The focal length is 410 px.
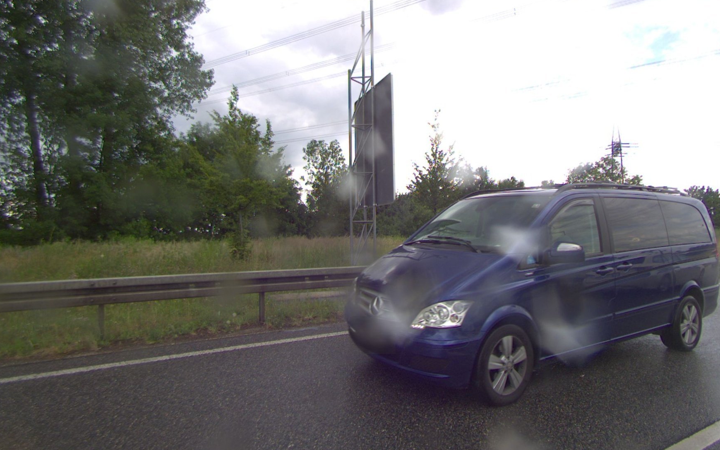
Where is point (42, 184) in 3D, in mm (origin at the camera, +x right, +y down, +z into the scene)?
(-20841, -2584, 27207)

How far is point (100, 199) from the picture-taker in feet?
77.0

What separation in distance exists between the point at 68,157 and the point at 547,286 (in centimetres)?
2821

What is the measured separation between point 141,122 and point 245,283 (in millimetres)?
25082

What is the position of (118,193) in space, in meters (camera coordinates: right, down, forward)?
(-14.46, -1.79, 24.70)

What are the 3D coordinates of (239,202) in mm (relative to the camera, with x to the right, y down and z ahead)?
(-4552, -825, 15495)

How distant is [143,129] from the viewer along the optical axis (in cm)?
2681

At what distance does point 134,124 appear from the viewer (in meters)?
26.4

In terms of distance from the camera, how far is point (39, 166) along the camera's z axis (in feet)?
75.9

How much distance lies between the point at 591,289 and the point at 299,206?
36442 mm

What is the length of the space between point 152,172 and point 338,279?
23459 millimetres

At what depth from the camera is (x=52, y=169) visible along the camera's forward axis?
22.7 metres

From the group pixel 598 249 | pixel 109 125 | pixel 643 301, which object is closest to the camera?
pixel 598 249

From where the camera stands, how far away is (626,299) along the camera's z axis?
4286 millimetres

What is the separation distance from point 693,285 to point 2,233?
92.8 feet

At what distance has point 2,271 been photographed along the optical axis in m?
9.92

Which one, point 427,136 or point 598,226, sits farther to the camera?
point 427,136

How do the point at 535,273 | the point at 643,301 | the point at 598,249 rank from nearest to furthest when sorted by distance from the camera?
the point at 535,273 → the point at 598,249 → the point at 643,301

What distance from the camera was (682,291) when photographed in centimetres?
476

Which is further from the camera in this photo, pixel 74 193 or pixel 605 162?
pixel 605 162

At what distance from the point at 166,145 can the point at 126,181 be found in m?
3.41

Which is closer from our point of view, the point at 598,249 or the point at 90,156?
the point at 598,249

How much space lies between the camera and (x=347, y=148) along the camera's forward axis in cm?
873
